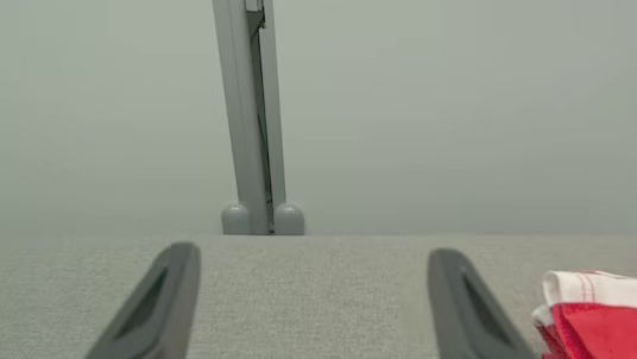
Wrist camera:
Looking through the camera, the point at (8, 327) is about 14 in away.
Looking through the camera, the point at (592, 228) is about 29 in away.
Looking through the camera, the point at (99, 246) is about 19 in away.
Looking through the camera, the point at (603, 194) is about 28 in away.
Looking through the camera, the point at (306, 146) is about 29 in away.
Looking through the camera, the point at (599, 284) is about 10 in away.
